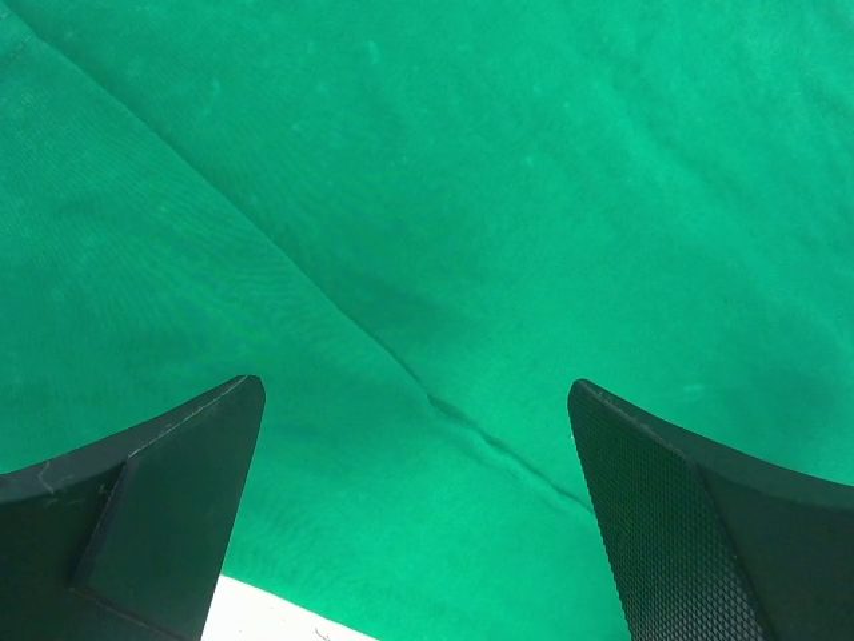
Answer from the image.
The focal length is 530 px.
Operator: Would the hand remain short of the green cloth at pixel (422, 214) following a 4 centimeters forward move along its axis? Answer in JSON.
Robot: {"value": true}
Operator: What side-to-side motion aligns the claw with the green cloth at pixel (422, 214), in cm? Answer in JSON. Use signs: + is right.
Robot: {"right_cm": 0.3}
